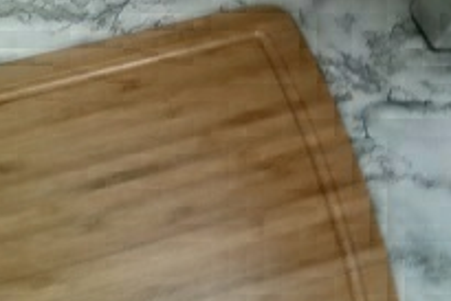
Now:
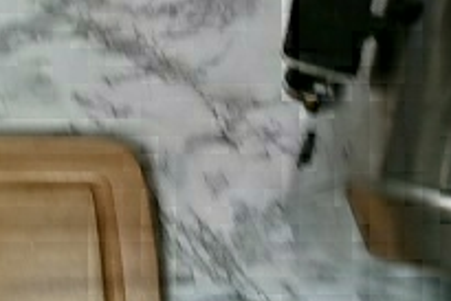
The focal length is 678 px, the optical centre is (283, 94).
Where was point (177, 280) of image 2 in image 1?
[338, 99]
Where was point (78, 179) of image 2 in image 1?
[246, 37]
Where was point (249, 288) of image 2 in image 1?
[396, 91]
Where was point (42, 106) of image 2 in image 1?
[194, 0]
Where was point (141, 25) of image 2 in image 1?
out of view
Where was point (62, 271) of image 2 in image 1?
[256, 105]
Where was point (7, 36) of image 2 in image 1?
out of view
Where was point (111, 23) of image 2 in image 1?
out of view
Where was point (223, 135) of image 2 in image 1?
out of view
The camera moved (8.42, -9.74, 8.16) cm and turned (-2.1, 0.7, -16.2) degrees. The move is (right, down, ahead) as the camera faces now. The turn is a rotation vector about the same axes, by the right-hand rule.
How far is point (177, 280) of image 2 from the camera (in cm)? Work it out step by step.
In image 1: (338, 99)
Lens distortion: small
With the camera's turn undone = (338, 99) rotated by (2.1, -0.7, 16.2) degrees = (330, 88)
Parallax in y = 88 - 280 = -192 px
Pixels from centre = 88 - 94 = -6 px
Depth = (focal length * move down - pixels from centre * move ahead) / parallax = (678 * (-9.74) - (-6) * 8.16) / (-192) = (-6603.72 - (-48.96)) / (-192) = -6554.76 / (-192) = 34.1 cm
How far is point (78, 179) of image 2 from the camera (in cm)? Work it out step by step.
In image 1: (246, 37)
Lens distortion: small
With the camera's turn undone = (246, 37) rotated by (2.1, -0.7, 16.2) degrees = (259, 3)
Parallax in x = 259 - 78 = 181 px
Pixels from centre = 259 - 283 = -24 px
Depth = (focal length * move right - pixels from centre * move ahead) / parallax = (678 * 8.42 - (-24) * 8.16) / 181 = (5708.76 - (-195.84)) / 181 = 5904.6 / 181 = 32.6 cm
